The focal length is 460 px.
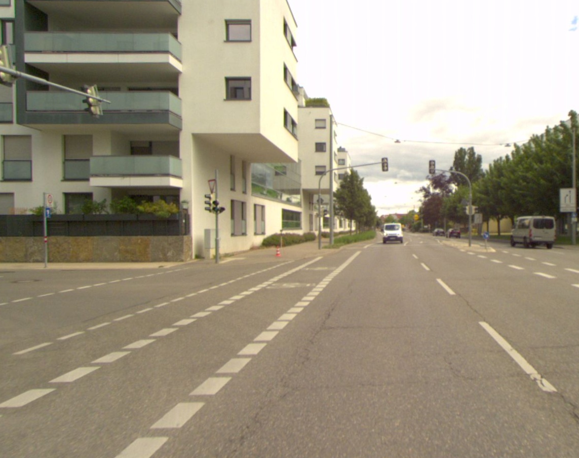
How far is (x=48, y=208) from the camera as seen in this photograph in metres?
22.7

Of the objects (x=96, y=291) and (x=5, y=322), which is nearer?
(x=5, y=322)

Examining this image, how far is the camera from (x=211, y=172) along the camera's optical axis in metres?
26.8

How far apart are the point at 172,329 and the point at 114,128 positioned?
1868 centimetres

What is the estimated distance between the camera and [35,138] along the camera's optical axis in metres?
25.9

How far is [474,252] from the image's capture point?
2160cm

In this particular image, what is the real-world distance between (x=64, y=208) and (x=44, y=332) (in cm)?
1836

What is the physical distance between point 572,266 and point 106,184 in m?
20.4

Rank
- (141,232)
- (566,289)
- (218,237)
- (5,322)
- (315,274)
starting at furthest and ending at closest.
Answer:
1. (218,237)
2. (141,232)
3. (315,274)
4. (5,322)
5. (566,289)

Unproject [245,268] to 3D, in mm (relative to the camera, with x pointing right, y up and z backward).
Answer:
(-1583, -1662, -20279)

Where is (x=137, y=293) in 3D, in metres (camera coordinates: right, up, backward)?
(-3.82, -1.75, -13.50)

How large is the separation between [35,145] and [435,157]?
2326cm

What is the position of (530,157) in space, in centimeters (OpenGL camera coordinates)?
(2553, 753, -4443)

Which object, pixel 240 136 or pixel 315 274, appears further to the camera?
pixel 240 136

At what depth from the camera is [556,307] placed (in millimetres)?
7239

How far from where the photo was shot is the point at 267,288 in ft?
43.8

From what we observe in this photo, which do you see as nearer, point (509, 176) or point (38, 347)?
point (38, 347)

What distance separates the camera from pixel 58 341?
8302mm

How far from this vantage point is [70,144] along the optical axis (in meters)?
25.8

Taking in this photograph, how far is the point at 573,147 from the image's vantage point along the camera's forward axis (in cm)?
3612

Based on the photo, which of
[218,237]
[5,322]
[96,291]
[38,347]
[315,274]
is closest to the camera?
[38,347]

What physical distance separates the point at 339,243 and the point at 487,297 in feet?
97.8

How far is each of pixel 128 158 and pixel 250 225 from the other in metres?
12.3
